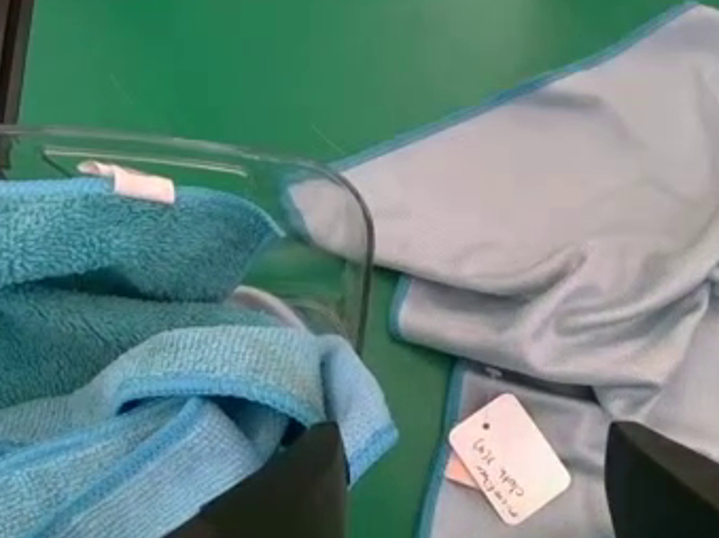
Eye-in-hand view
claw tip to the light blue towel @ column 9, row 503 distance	15.9 cm.
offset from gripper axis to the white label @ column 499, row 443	2.9 cm right, then 8.8 cm down.
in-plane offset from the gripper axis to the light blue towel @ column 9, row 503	12.8 cm left, then 5.6 cm down.
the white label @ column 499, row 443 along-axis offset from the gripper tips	17.4 cm.
